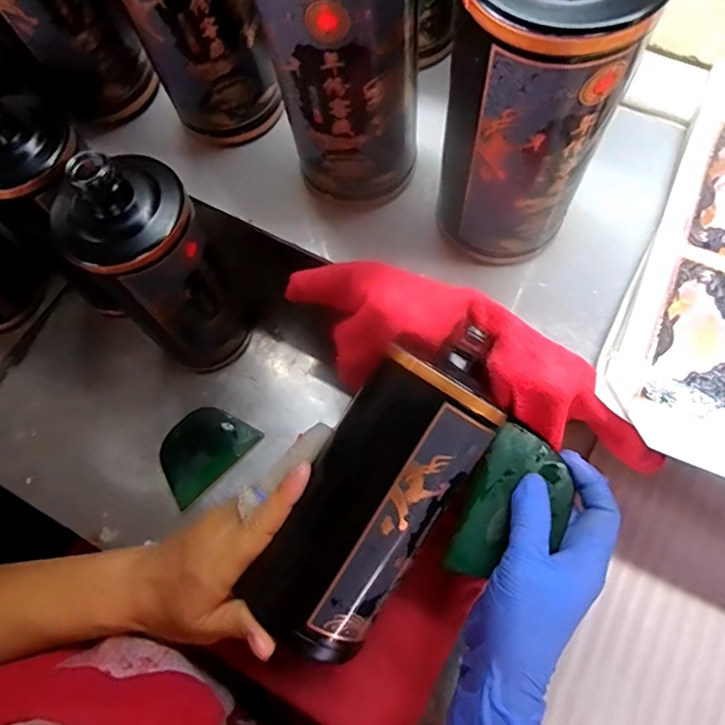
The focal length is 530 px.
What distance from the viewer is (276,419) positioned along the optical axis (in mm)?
436

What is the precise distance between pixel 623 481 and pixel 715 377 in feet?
0.429

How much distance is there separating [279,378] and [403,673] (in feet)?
0.774

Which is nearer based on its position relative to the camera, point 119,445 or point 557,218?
point 557,218

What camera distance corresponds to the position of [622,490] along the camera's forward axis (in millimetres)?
403

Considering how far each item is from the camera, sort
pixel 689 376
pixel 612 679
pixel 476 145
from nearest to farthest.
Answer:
pixel 476 145
pixel 689 376
pixel 612 679

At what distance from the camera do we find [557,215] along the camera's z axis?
0.310 meters

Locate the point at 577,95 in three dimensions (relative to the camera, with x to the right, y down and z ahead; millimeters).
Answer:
(86, -106, 211)

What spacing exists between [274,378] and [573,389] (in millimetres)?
248

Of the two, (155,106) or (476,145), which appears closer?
(476,145)

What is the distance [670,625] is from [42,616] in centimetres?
41.8

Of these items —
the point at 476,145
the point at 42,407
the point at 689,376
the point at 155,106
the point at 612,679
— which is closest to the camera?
the point at 476,145

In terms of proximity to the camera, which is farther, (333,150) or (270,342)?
(270,342)

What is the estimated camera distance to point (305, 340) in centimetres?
46.7

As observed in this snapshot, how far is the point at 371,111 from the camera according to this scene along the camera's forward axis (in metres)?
0.285

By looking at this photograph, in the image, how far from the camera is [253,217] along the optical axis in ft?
1.223

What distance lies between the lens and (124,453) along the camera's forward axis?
43.5 cm

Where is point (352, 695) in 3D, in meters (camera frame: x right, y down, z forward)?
(-0.006, 0.205, 0.327)

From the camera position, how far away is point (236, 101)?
0.353 meters

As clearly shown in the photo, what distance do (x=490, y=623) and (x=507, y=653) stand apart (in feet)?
0.051

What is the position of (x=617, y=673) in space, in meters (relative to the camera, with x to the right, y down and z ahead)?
(0.178, 0.217, 0.370)

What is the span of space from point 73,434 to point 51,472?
0.112ft

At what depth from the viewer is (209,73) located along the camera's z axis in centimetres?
32.8
